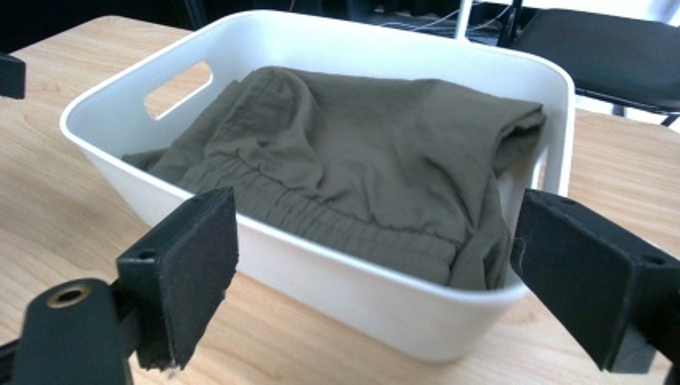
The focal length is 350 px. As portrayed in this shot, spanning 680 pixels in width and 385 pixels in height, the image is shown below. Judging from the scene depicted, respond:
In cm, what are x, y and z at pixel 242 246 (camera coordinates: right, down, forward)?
(-4.9, 2.8, 17.9)

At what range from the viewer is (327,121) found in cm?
31.1

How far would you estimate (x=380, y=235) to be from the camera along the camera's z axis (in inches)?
8.28

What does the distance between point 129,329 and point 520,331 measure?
0.21 metres

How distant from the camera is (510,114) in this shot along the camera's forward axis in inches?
8.53

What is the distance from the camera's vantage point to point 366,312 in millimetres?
171

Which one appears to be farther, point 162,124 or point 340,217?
point 162,124

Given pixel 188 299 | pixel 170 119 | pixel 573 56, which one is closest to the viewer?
pixel 188 299

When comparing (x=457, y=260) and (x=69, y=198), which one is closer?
(x=457, y=260)

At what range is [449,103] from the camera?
0.24 m

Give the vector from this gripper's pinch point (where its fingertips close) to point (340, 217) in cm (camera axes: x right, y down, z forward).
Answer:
(-0.8, 1.0, 11.4)

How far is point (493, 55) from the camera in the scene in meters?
0.25

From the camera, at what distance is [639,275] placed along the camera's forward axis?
6.0cm

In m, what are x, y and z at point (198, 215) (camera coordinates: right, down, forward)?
(-0.031, 0.005, 0.076)

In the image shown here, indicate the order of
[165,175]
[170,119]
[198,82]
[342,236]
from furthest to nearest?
[198,82]
[170,119]
[165,175]
[342,236]

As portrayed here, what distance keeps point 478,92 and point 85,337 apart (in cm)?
26.5

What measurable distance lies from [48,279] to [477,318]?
273mm

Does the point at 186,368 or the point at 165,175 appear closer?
the point at 186,368

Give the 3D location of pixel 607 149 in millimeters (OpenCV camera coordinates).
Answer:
(238, -37, 307)

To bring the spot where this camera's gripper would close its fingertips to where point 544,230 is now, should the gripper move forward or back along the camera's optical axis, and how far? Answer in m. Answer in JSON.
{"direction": "back", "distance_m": 0.031}

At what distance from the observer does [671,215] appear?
0.838 ft

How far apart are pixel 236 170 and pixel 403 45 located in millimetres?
161

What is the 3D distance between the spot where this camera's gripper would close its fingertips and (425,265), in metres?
0.09

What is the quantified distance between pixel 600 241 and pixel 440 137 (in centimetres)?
16.7

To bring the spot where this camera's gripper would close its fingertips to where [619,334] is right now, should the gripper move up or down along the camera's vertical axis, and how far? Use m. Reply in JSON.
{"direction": "down", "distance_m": 0.020}

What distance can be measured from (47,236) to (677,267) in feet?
1.14

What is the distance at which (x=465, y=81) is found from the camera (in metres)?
0.27
